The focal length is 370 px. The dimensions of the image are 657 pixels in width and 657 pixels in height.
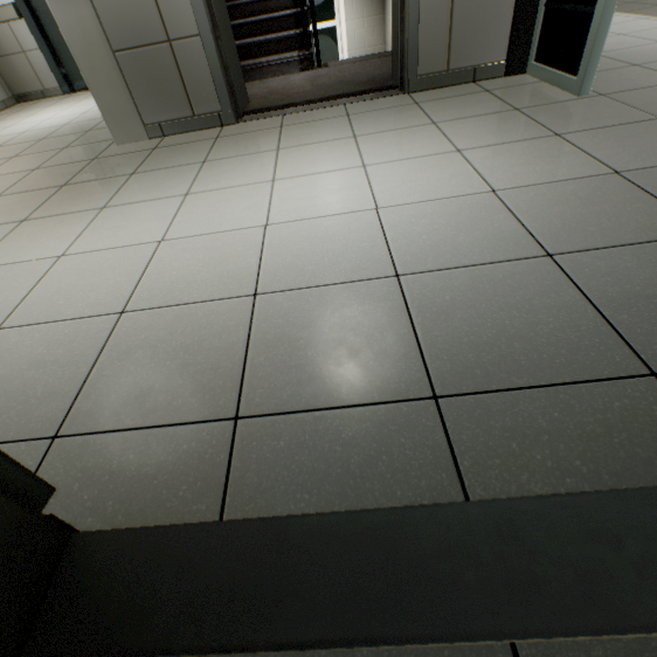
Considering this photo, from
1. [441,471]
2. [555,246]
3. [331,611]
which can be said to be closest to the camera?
[331,611]

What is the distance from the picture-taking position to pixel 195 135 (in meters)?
2.91

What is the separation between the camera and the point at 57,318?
4.48 feet

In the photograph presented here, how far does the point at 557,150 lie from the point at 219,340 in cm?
183

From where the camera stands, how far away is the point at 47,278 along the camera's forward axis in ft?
5.21

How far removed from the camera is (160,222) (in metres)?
1.84

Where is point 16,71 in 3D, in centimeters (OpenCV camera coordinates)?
(-479, -395, 538)

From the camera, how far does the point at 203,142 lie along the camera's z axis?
274 cm

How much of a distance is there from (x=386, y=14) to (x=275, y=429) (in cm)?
893

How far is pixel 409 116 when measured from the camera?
8.20 ft

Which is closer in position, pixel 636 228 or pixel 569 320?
pixel 569 320

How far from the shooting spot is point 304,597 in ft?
2.15

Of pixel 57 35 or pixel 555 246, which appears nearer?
pixel 555 246

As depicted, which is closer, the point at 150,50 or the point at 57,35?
the point at 150,50

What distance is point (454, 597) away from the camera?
634mm

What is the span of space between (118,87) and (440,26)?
242 centimetres

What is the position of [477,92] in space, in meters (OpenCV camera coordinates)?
(1.06, -1.69, 2.66)

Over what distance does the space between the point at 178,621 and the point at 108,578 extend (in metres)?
0.17

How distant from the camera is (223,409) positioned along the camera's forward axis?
982mm

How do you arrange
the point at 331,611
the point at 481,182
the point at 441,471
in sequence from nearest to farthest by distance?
the point at 331,611 < the point at 441,471 < the point at 481,182

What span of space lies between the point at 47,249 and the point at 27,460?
1.28 meters

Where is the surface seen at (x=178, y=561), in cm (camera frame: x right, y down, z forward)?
(-29, 44, 72)

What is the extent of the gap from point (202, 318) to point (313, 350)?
431 mm
